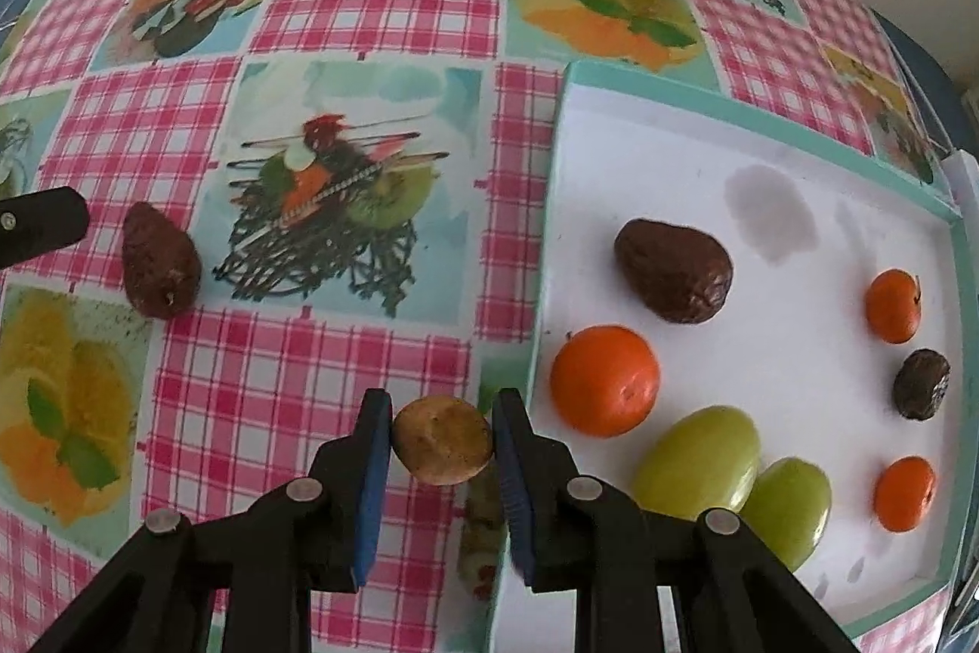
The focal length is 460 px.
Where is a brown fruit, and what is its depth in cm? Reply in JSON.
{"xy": [159, 257], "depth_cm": 14.5}
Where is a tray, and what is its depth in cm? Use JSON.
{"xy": [810, 216], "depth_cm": 17.2}
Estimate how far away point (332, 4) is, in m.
0.205
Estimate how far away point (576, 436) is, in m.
0.152
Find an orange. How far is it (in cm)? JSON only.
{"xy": [604, 379], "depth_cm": 12.7}
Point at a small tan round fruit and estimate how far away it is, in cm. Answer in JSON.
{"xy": [440, 434], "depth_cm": 11.0}
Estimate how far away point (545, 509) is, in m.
0.076
